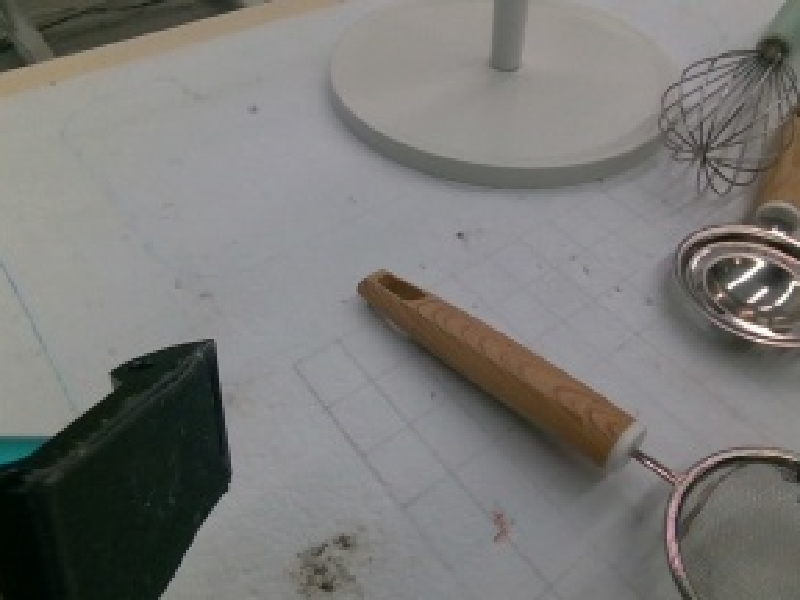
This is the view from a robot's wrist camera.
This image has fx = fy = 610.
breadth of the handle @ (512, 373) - 1.9 centimetres
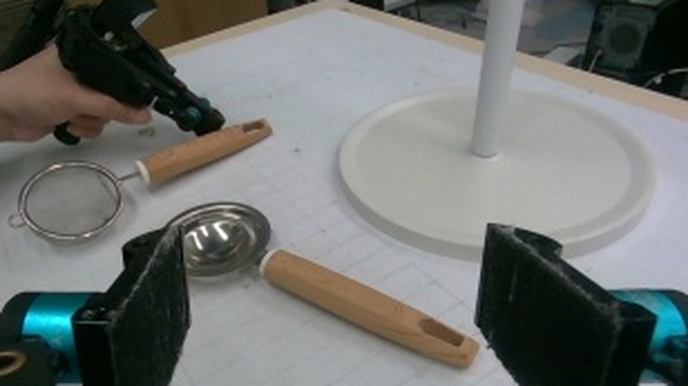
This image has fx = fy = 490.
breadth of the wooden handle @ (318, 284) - 2.1 centimetres
